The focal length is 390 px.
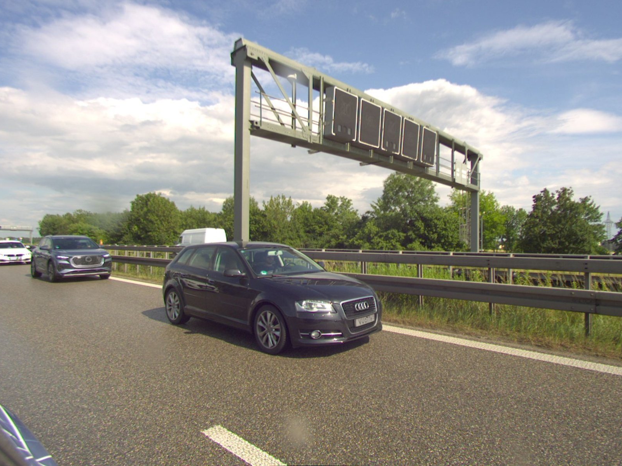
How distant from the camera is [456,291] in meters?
6.45

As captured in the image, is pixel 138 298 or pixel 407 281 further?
pixel 138 298

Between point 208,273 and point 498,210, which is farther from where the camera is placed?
point 498,210

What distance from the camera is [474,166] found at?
27.2m

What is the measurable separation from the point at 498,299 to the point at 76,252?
13897mm

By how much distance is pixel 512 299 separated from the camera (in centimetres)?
572

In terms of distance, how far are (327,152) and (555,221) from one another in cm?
3072

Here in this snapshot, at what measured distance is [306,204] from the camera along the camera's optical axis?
60.7 m

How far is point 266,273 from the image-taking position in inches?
279

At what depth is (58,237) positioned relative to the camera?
49.6 feet

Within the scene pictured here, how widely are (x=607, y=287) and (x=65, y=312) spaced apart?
9864 mm

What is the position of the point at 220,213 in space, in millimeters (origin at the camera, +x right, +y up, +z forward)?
(-15168, 3189, 65354)

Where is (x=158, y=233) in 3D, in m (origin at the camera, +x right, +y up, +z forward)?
(-29.43, -0.14, 75.52)

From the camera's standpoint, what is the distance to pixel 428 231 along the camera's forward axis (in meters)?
36.2

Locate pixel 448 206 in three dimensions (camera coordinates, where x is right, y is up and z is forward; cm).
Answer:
(1497, 281, 4188)

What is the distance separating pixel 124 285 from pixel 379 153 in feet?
39.0

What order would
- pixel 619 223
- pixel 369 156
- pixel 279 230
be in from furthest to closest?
pixel 619 223 → pixel 279 230 → pixel 369 156

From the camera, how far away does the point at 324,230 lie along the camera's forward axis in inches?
1892

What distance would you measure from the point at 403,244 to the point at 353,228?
6.71 metres

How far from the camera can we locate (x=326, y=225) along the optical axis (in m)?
47.4

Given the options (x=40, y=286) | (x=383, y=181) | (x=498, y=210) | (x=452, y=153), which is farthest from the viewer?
(x=498, y=210)

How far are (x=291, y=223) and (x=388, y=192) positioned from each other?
17806 millimetres

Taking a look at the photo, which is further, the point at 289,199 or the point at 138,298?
the point at 289,199
